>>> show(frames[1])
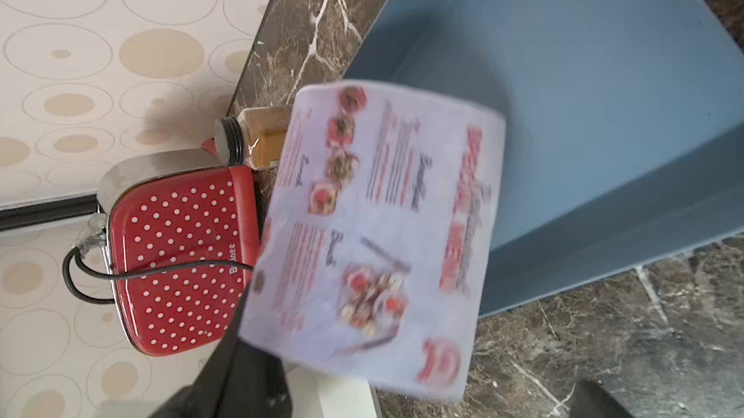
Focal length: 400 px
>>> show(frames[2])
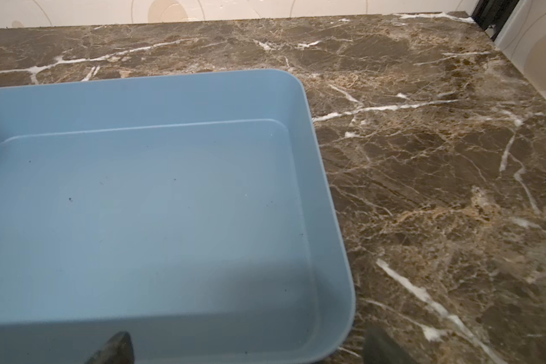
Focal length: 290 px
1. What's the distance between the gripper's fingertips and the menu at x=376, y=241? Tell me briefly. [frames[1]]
About 11.2 centimeters from the menu at x=376, y=241.
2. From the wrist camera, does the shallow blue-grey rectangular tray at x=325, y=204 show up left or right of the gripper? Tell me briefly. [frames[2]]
Right!
